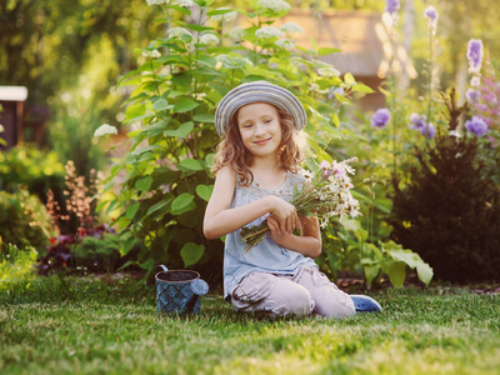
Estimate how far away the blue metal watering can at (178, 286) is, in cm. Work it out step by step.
Edges: (156, 290), (208, 290)
Physical size ≈ 29.6 cm
Apparent size = 208 - 156 = 52 px
Focal length ≈ 600 px
Depth = focal length × physical size / apparent size = 600 × 29.6 / 52 = 341.5 cm
